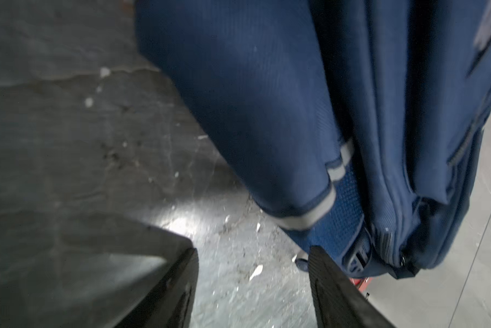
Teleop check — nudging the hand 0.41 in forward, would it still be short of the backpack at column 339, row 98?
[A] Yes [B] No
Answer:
A
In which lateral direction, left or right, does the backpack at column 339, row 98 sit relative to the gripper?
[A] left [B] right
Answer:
B
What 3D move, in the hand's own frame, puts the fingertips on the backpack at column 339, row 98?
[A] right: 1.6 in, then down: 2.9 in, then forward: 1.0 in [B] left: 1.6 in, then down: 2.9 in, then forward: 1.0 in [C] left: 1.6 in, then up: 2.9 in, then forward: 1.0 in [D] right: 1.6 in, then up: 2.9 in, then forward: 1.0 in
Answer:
D
